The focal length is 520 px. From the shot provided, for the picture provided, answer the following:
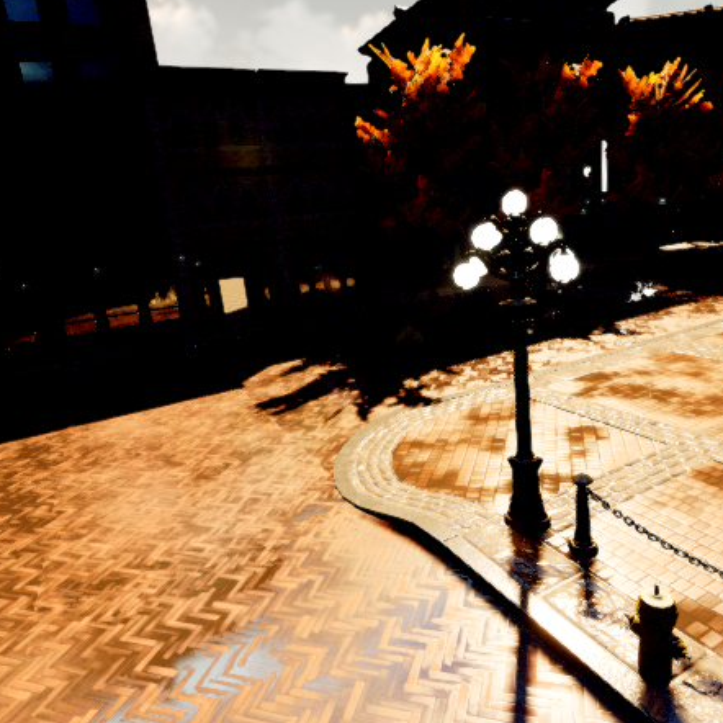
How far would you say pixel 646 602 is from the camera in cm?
371

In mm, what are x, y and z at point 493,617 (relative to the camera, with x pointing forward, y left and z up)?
(4894, -1253, -2410)

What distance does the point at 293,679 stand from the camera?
14.8 feet

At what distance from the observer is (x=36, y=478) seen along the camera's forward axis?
9.47 m

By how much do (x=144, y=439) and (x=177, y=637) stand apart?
20.3ft

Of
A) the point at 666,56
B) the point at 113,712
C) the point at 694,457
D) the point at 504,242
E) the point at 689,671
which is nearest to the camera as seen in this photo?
the point at 689,671

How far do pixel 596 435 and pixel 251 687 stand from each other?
6047mm

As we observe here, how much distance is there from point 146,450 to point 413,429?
508 cm

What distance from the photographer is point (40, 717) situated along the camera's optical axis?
178 inches

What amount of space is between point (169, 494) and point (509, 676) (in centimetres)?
576

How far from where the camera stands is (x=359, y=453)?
8705mm

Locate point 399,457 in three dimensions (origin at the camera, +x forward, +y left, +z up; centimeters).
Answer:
(845, -65, -155)

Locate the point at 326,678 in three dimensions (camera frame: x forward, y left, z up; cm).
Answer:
(450, 29, -270)

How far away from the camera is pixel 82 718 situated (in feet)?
14.6

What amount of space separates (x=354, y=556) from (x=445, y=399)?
506 cm

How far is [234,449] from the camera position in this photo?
31.7ft

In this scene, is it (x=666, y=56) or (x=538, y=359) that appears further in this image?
(x=666, y=56)

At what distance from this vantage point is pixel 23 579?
21.3 feet

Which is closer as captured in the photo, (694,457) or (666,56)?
(694,457)

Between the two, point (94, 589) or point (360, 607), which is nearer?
point (360, 607)

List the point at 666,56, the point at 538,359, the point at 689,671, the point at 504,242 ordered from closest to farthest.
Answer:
the point at 689,671 < the point at 538,359 < the point at 504,242 < the point at 666,56

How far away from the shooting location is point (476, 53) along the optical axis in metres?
26.5

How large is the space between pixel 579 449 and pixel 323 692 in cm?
510
